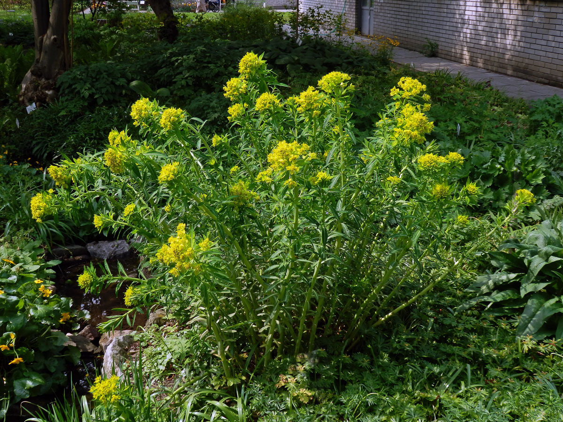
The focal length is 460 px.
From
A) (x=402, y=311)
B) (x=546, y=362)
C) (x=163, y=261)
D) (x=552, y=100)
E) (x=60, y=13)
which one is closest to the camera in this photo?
(x=163, y=261)

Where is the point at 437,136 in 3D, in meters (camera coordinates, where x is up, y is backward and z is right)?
(0.82, -5.04, 1.72)

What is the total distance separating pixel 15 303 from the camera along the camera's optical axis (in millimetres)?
2934

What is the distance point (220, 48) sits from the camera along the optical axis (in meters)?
7.79

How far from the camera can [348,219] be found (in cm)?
236

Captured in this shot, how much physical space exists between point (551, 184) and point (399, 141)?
291 centimetres

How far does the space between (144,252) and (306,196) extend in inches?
41.7

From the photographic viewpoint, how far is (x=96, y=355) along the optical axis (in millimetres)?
3447

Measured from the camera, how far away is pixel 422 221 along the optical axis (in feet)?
7.22

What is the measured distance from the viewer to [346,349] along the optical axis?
2.78m

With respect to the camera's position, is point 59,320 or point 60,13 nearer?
point 59,320

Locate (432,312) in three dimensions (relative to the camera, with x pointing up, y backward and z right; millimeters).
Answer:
(-642, -2896, 961)

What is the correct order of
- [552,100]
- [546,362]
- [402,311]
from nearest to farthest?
[546,362]
[402,311]
[552,100]

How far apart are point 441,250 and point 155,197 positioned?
2.05 m

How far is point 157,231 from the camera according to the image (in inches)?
90.8

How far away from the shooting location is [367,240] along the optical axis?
2631 millimetres

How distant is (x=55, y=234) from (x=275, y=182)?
3.48 metres

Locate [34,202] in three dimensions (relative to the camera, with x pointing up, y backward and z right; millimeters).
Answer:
(40, -2119, -1145)

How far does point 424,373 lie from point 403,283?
1.77ft

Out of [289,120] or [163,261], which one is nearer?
[163,261]

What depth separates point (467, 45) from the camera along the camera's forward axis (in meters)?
10.3

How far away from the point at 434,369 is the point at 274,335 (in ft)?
3.06

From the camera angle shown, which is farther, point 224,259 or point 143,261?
point 143,261
